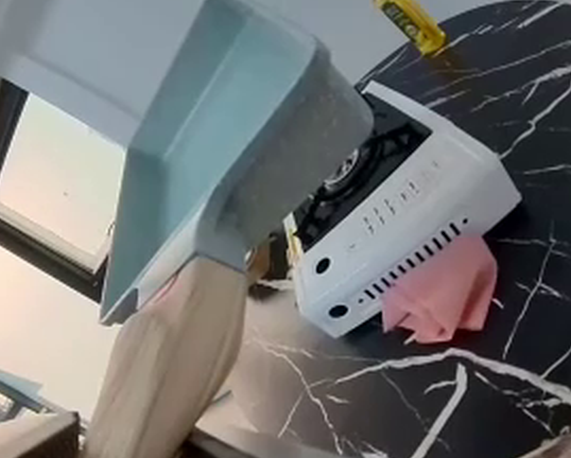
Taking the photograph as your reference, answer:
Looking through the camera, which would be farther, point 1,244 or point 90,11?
point 1,244

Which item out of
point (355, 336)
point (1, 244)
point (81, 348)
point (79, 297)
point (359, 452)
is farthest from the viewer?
point (81, 348)

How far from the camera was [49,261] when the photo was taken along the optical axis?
1.42 meters

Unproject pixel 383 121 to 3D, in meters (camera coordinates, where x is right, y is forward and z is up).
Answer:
(0.138, 0.472, 0.144)

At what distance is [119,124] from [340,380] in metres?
1.02

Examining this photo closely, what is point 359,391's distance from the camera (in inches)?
14.38

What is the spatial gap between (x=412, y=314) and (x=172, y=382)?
1.053 feet

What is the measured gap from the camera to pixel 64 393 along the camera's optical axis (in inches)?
81.12

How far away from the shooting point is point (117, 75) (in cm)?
93.3

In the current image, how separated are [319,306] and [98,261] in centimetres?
155.8

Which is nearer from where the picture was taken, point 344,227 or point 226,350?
point 226,350

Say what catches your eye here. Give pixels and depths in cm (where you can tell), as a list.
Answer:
- pink cloth (446,291)
- white portable stove (410,200): 36.5 cm

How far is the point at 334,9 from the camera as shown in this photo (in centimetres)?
99.8

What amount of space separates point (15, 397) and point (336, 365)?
3.11 metres

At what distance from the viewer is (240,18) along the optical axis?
20.3cm

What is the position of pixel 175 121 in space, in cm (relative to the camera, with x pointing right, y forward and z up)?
(-8.0, 24.0, 8.6)

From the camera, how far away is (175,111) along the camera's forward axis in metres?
0.23

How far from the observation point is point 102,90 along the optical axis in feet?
3.09
